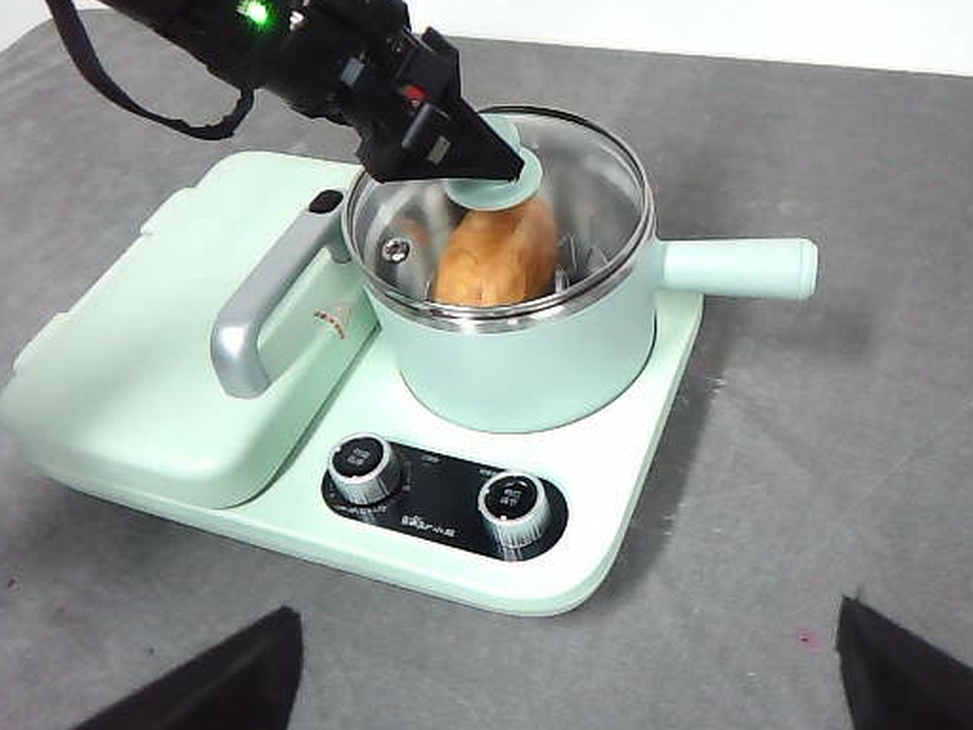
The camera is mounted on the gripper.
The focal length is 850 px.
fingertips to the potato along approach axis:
33 centimeters
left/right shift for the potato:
4 centimeters left
